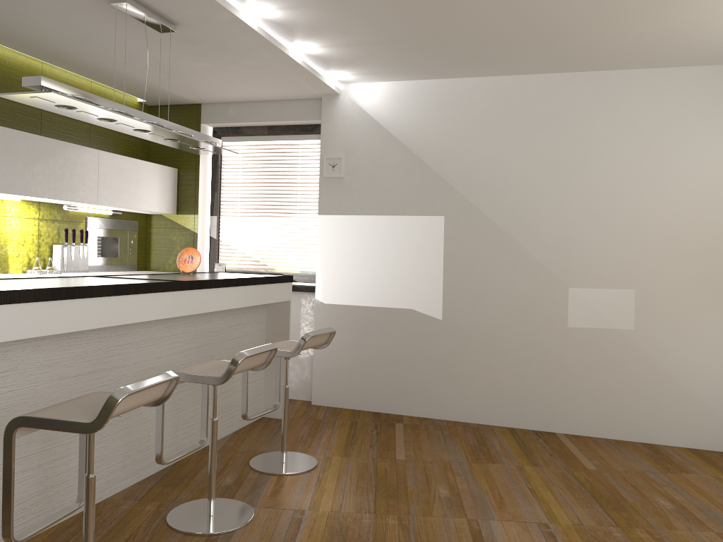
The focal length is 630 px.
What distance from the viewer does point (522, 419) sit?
4889mm

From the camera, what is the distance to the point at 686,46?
13.5ft

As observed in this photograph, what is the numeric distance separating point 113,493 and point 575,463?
2831 millimetres

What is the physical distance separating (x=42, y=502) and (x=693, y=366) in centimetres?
421

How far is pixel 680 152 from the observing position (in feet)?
14.8

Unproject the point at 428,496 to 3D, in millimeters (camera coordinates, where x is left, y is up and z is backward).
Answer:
(-371, -1241, -3445)

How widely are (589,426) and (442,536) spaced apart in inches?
87.7

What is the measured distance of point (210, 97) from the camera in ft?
18.3

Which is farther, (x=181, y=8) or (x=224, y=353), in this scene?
(x=224, y=353)

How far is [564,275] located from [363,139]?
1963 millimetres

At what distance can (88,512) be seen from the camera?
225cm

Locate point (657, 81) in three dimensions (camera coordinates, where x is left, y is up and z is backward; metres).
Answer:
(-2.16, 1.38, -4.56)

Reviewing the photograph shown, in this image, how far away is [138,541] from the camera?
9.17ft

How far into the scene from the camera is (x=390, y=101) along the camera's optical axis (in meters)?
5.17

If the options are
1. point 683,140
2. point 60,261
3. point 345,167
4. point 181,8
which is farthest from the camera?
point 345,167

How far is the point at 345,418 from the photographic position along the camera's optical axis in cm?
500

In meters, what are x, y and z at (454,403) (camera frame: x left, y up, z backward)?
(-0.75, -1.07, -5.05)

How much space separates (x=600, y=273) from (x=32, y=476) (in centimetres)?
388

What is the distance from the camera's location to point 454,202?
5.02 m

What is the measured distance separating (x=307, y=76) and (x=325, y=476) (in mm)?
2932

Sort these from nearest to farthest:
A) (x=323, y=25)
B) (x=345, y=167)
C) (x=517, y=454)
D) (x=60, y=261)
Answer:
(x=323, y=25), (x=517, y=454), (x=60, y=261), (x=345, y=167)

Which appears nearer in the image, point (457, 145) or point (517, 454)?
point (517, 454)
